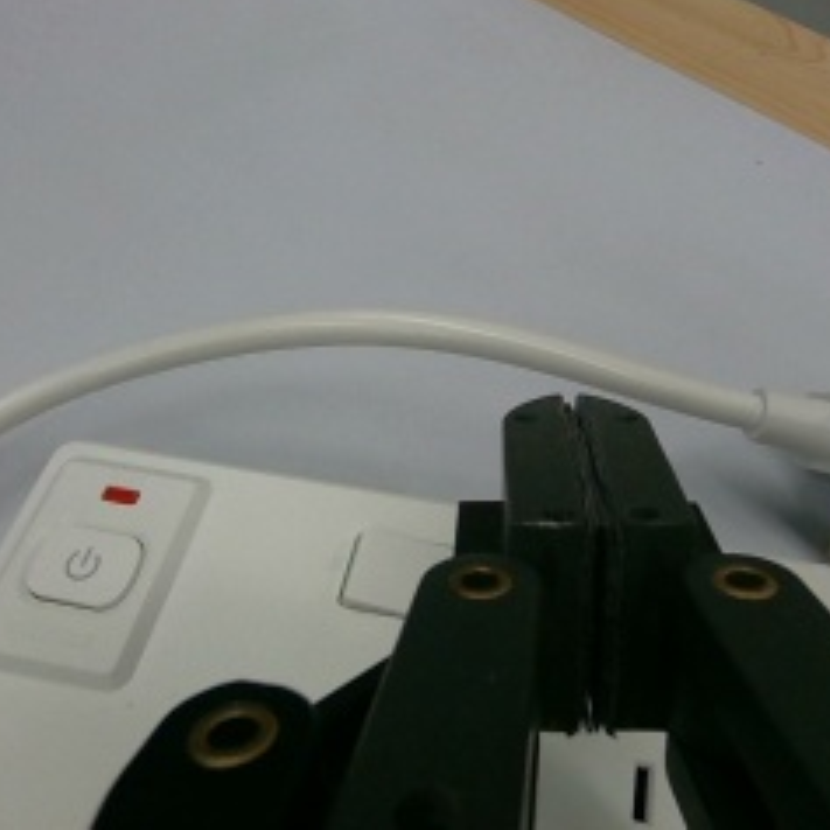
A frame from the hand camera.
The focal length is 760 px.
[request] The length of the power button seen at (85, 565) is what in mm?
[reply] 19
[request] the power button seen at (85, 565) how wide
[mm]
[reply] 13
[request] Guess how far the power button seen at (85, 565) is from the lens. [mm]
[reply] 129
